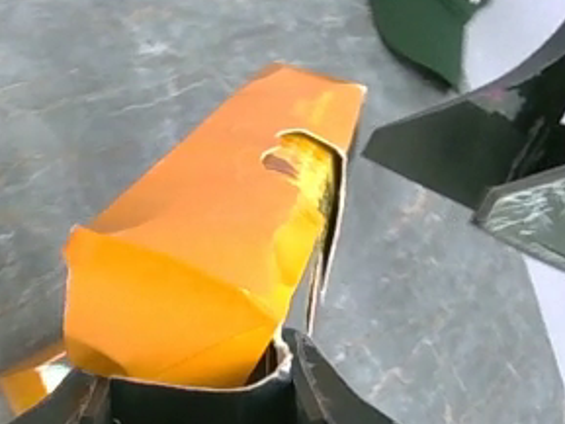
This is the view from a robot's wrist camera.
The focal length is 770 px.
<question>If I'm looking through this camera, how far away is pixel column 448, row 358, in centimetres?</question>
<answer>65.2 centimetres.</answer>
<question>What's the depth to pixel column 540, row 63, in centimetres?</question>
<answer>33.7 centimetres.</answer>
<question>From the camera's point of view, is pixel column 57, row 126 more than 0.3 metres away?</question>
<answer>Yep.</answer>
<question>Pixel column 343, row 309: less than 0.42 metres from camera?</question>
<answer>Nope.</answer>
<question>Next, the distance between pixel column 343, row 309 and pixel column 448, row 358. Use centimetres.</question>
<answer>14.2 centimetres.</answer>
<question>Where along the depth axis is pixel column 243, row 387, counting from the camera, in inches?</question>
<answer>4.6 inches.</answer>
